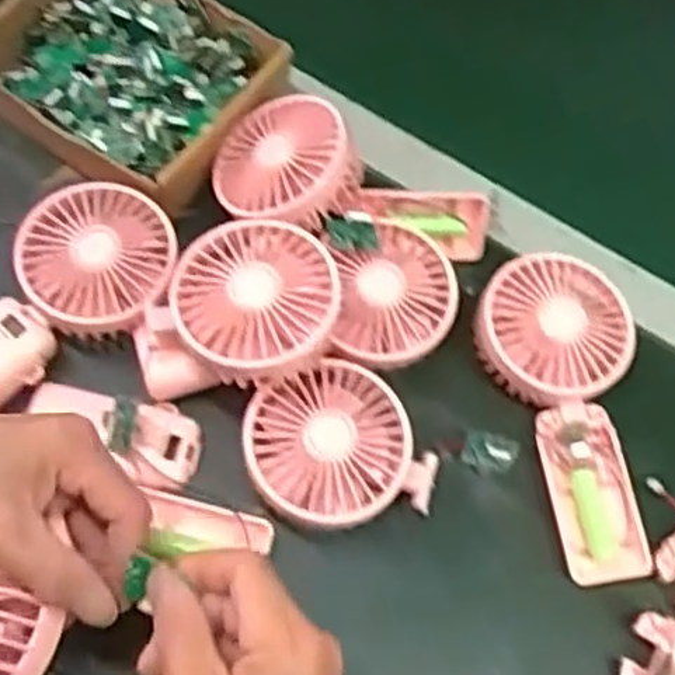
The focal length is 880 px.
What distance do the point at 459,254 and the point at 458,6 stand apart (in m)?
0.28

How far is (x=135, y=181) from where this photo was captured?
50.8cm

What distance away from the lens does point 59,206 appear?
0.50 m

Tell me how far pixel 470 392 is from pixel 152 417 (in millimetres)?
196

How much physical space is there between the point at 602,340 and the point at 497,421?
8.0 cm

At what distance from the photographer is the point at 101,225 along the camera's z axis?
0.50m

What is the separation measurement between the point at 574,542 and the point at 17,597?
0.967ft

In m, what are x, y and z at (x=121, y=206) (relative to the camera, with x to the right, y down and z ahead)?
(-0.126, -0.076, 0.508)

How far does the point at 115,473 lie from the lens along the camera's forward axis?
405mm

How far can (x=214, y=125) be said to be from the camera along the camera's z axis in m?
0.53

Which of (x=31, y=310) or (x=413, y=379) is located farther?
(x=413, y=379)

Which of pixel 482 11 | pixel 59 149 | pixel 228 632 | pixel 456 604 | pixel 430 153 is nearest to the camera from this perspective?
pixel 228 632

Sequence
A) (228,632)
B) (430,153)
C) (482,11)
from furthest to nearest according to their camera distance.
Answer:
(482,11) → (430,153) → (228,632)

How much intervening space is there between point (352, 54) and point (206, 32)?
17.2 centimetres

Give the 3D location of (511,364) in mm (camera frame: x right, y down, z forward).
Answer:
(100, 15, 511)

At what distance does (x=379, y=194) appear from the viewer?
1.776 ft

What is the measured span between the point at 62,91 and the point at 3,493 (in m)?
0.28

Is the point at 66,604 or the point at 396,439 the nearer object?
the point at 66,604

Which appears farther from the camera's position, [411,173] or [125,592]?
[411,173]

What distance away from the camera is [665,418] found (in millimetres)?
543

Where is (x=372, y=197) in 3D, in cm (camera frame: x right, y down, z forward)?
(2.2, -8.7, 54.2)

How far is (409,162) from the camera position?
60.0 cm

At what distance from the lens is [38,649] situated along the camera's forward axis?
37.8 centimetres
